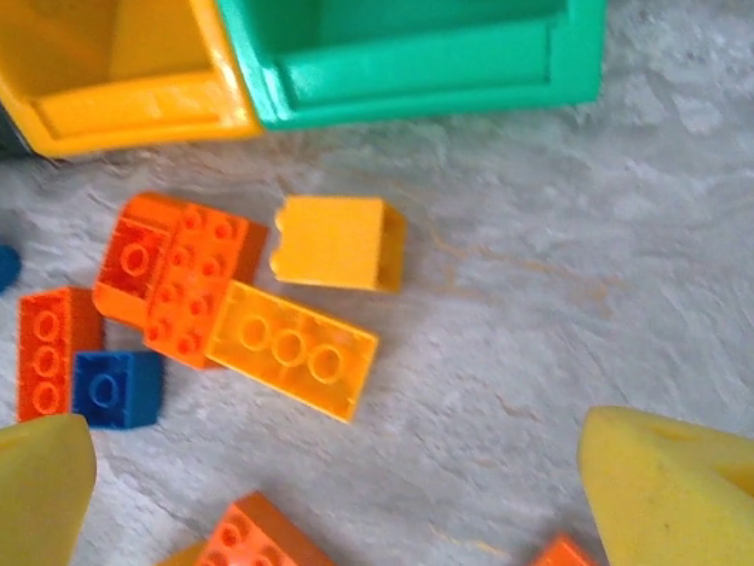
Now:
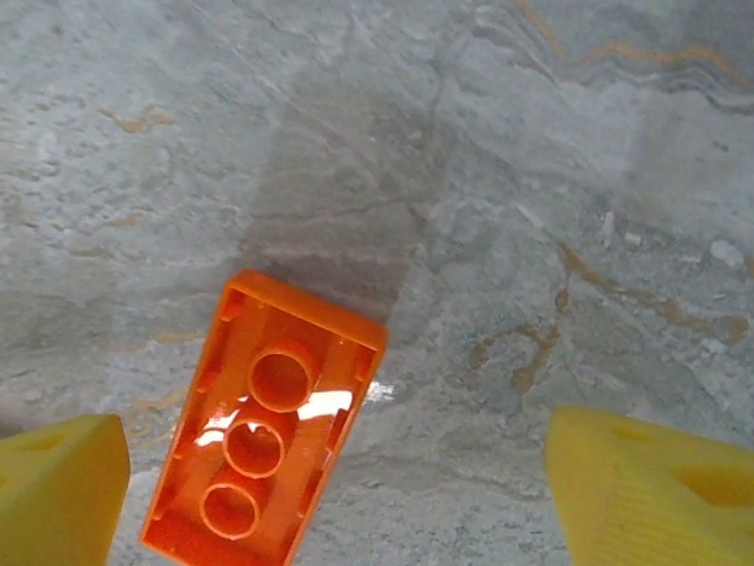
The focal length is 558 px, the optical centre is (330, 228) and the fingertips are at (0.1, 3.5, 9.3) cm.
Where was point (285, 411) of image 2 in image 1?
out of view
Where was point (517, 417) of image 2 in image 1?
out of view
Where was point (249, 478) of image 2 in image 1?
out of view
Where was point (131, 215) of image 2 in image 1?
[489, 461]
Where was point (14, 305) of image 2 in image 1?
[385, 479]
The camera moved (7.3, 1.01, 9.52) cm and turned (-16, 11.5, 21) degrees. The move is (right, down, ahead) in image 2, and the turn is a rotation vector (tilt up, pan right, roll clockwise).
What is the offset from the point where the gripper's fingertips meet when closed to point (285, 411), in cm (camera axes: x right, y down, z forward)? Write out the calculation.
Match in image 1: out of view, so can't triangulate
Estimated depth ≈ 10.8 cm
Right of the camera = (x − centre x) × depth ÷ focal length = (285 − 330) × 10.8 ÷ 558 = -0.9 cm
Down from the camera = (y − centre y) × depth ÷ focal length = (411 − 228) × 10.8 ÷ 558 = 3.5 cm
From the fingertips = (right, down, depth) − fingertips = (-0.9, 3.5, 10.8) − (0.1, 3.5, 9.3) = (-1.0, 0.0, 1.5) cm
Is that point where the fingertips would close? maybe
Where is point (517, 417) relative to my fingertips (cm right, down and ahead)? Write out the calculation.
Match in image 1: out of view, so can't triangulate
Estimated depth ≈ 11.1 cm
Right of the camera = (x − centre x) × depth ÷ focal length = (517 − 330) × 11.1 ÷ 558 = 3.7 cm
Down from the camera = (y − centre y) × depth ÷ focal length = (417 − 228) × 11.1 ÷ 558 = 3.8 cm
From the fingertips = (right, down, depth) − fingertips = (3.7, 3.8, 11.1) − (0.1, 3.5, 9.3) = (3.6, 0.3, 1.8) cm
Is that point where the fingertips would close? maybe
